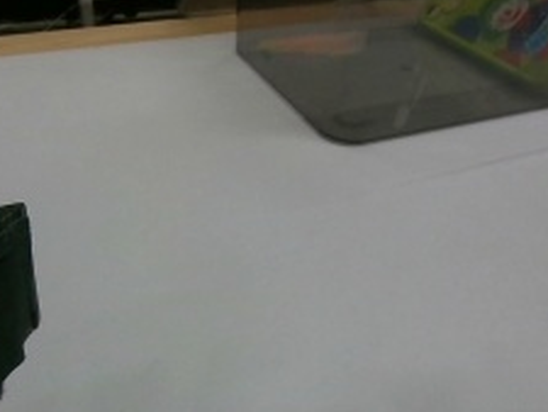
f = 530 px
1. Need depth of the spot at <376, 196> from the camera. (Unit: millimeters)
280 mm.
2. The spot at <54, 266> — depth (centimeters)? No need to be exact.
22 cm.
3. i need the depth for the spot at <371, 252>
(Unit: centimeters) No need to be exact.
25 cm.
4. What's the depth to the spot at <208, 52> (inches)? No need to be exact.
16 in.
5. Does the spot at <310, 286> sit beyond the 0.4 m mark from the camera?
No.
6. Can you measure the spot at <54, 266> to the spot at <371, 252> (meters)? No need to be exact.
0.14 m.
